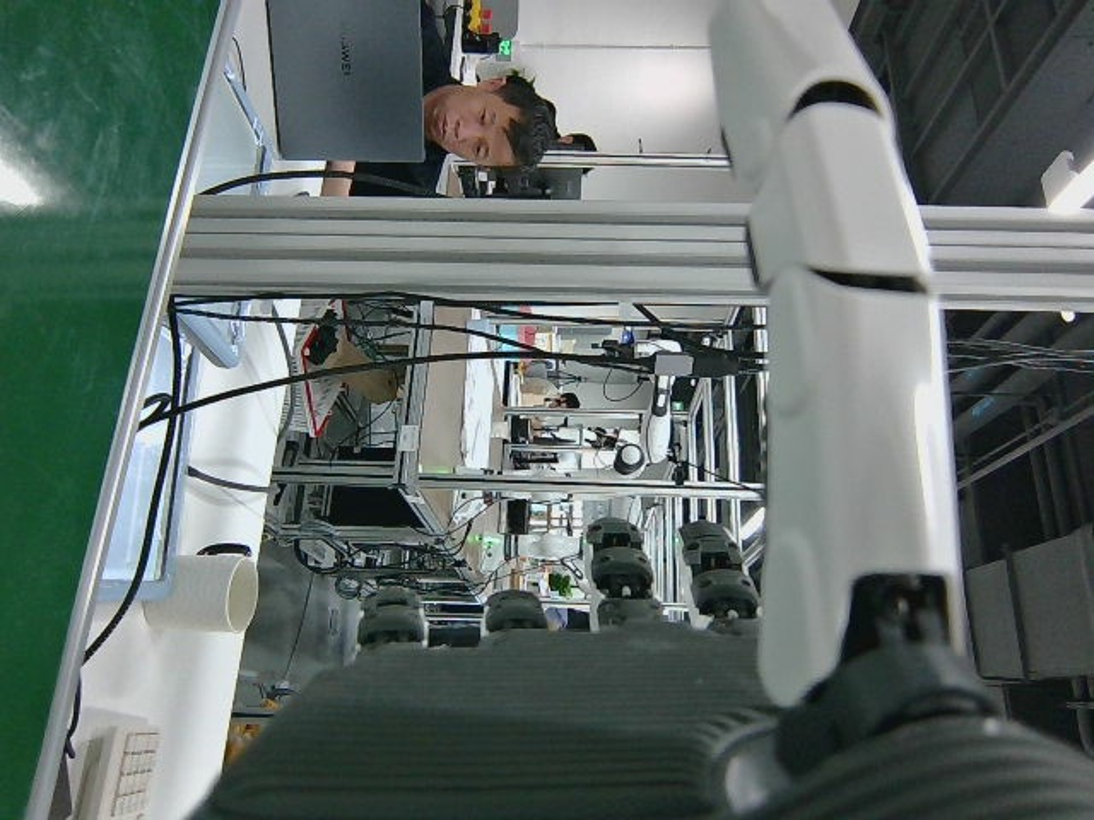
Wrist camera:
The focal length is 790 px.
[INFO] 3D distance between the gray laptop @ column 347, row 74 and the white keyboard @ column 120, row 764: 0.942 meters
